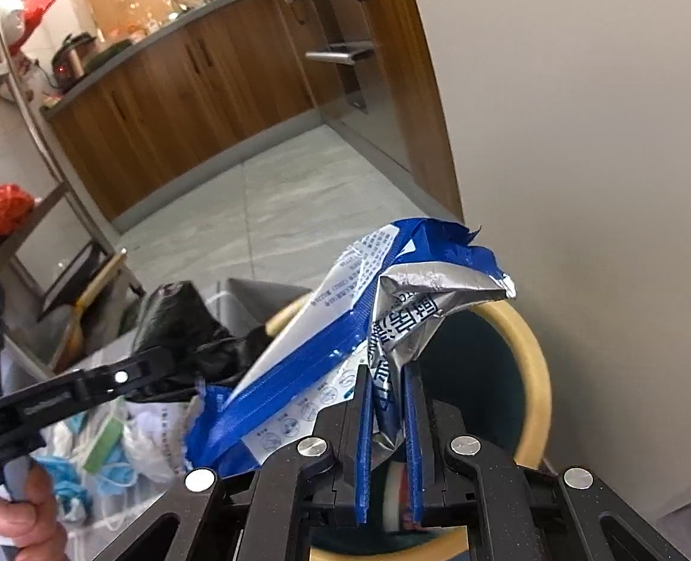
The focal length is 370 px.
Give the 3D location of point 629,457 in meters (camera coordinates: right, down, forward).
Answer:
(0.199, 0.129, 0.181)

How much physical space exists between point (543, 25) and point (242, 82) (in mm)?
1633

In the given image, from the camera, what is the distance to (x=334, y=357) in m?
0.133

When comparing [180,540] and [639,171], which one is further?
[639,171]

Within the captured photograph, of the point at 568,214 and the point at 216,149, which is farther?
the point at 216,149

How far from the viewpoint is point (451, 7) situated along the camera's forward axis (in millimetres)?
170

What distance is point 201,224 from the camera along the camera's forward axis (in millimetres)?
1286

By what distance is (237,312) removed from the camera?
445mm

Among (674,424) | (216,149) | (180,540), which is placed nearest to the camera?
(180,540)

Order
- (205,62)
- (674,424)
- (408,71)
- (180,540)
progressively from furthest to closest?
(205,62), (408,71), (674,424), (180,540)

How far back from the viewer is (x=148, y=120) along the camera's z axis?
1399 millimetres

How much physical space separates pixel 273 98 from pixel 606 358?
66.42 inches

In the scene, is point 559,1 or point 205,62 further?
point 205,62

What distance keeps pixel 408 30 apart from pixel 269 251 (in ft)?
2.172

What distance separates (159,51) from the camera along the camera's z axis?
4.045 ft

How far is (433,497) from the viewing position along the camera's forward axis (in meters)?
0.064

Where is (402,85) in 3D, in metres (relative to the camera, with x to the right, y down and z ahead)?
(0.090, -0.337, 0.566)

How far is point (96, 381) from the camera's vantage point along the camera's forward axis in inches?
5.86

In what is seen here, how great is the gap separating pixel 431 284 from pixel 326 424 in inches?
2.47

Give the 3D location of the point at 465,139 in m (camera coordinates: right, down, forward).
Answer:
(0.087, -0.105, 0.248)

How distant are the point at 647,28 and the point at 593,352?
19.5 centimetres

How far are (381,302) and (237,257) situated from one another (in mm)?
938

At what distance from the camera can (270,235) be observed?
3.360 feet
